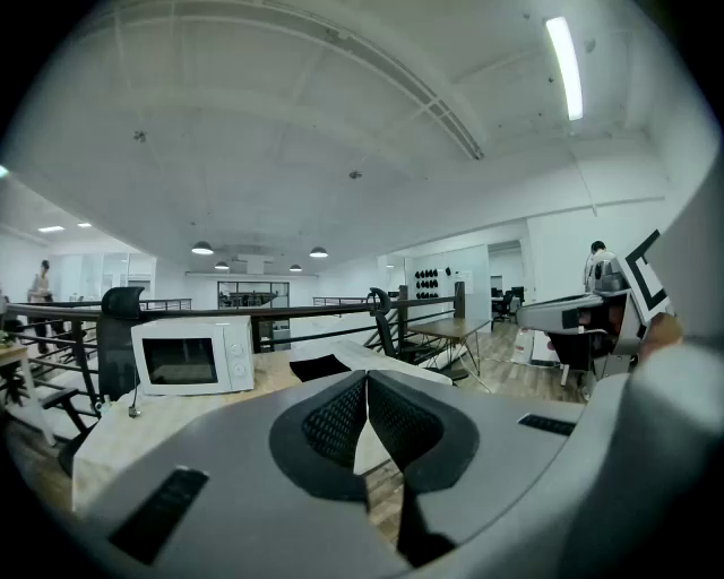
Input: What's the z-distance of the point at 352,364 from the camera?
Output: ~81.3 centimetres
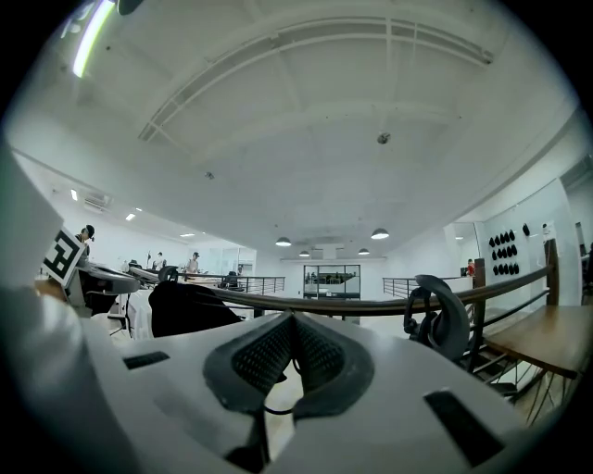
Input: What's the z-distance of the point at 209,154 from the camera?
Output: ~227.1 centimetres
